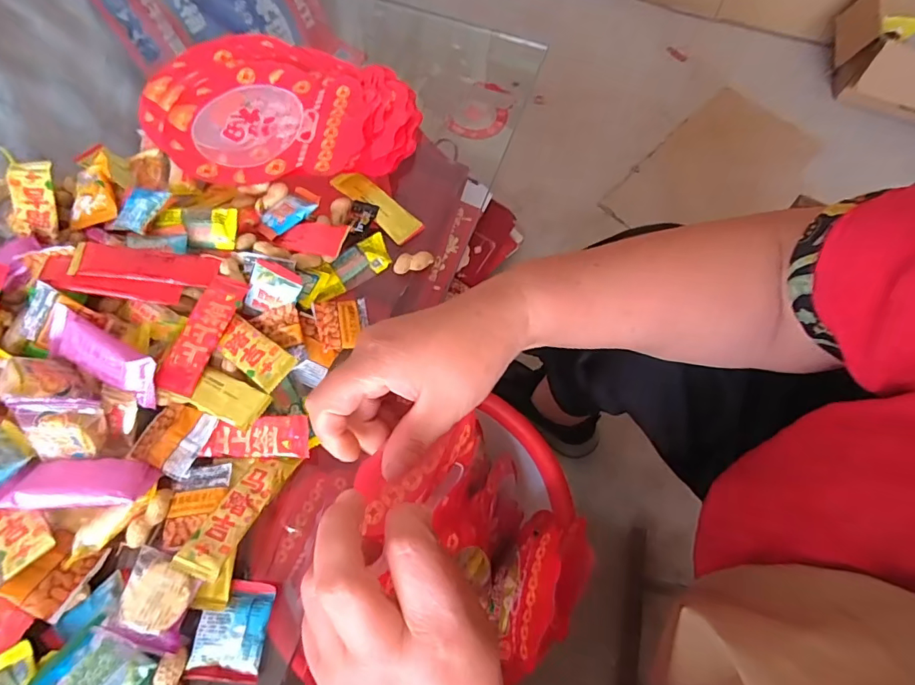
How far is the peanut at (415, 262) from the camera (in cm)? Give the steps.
Endpoints: (392, 266), (434, 258)
Physical span ≈ 4.0 cm
Span in pixels = √((434 − 392)² + (266 − 258)²) = 43 px
Focal length ≈ 480 px
Depth = focal length × physical span ÷ span in pixels = 480 × 4.0 ÷ 43 = 44.7 cm
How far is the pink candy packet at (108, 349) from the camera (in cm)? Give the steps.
Endpoints: (48, 323), (155, 389)
Physical span ≈ 9.7 cm
Span in pixels = √((155 − 48)² + (389 − 323)²) = 126 px
Depth = focal length × physical span ÷ span in pixels = 480 × 9.7 ÷ 126 = 37.0 cm
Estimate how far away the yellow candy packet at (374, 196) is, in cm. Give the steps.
Endpoints: (341, 174), (412, 238)
Physical span ≈ 9.7 cm
Span in pixels = √((412 − 341)² + (238 − 174)²) = 96 px
Depth = focal length × physical span ÷ span in pixels = 480 × 9.7 ÷ 96 = 48.5 cm
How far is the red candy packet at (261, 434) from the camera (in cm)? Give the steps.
Endpoints: (202, 447), (309, 449)
Physical span ≈ 8.3 cm
Span in pixels = √((309 − 202)² + (449 − 447)²) = 107 px
Depth = focal length × physical span ÷ span in pixels = 480 × 8.3 ÷ 107 = 37.2 cm
